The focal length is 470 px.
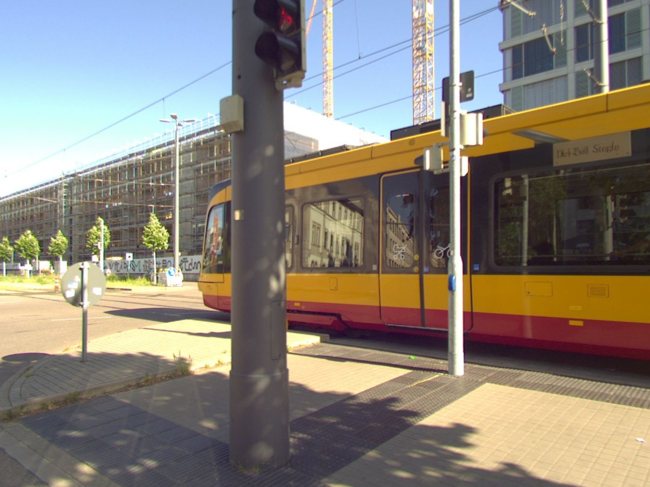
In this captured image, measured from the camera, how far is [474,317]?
6559 mm

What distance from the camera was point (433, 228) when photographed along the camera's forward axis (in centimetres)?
699

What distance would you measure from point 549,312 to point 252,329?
241 inches

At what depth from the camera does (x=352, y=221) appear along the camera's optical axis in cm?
865

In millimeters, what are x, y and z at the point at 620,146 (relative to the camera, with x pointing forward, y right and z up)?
(5642, 3352, 1071)

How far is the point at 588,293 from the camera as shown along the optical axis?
18.7ft

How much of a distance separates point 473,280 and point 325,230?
291 cm

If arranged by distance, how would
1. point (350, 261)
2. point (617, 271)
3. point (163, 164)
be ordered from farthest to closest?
point (163, 164) → point (350, 261) → point (617, 271)

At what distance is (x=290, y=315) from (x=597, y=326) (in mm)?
5397

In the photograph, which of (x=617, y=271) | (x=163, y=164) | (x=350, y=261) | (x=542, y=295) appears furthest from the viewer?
(x=163, y=164)

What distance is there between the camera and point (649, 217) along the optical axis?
549cm

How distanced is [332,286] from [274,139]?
17.3 ft

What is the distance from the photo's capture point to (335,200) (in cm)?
835

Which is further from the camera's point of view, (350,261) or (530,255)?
(350,261)

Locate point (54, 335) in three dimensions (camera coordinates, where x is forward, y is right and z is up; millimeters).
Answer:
(9634, -5725, -1895)

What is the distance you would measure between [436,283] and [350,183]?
2.30 meters

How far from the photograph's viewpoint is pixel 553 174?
6.02 metres

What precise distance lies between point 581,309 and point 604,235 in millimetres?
886

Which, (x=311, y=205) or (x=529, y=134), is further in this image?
(x=311, y=205)

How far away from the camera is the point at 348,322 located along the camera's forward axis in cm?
812

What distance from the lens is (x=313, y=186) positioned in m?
8.75

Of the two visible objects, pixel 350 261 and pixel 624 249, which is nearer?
pixel 624 249

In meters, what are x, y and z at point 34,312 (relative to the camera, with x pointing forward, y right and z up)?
(15.30, -9.78, -2.27)
